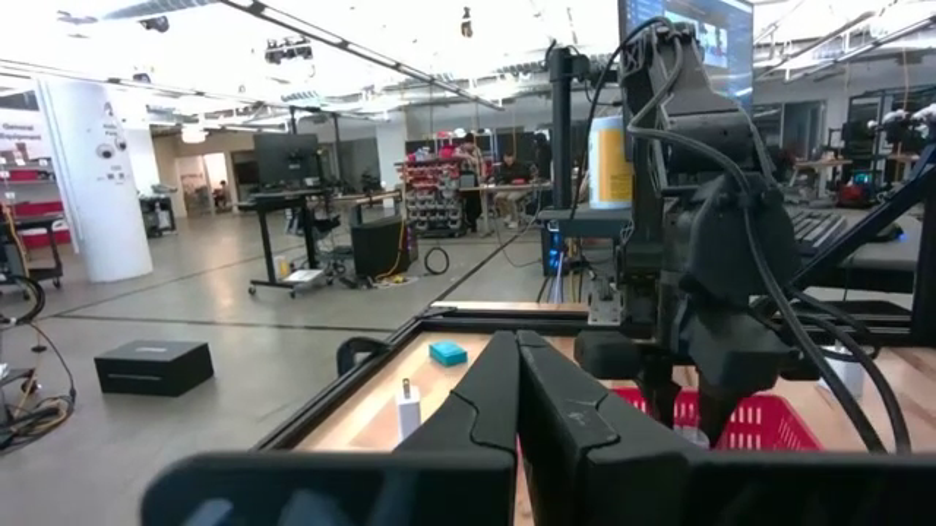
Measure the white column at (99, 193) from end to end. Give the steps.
True size ≈ 187.8 cm
Endpoints: (73, 80), (119, 280)
Size in the image = √((119 - 73)² + (280 - 80)²) = 205 px
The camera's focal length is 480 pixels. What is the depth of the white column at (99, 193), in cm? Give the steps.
Distance from the camera = focal length × true size / size in the image = 480 × 187.8 / 205 = 439.7 cm
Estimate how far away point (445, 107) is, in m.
5.25
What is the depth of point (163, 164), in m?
5.30
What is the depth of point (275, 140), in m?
3.71
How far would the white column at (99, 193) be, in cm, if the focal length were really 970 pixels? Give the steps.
Distance from the camera = focal length × true size / size in the image = 970 × 187.8 / 205 = 888.6 cm
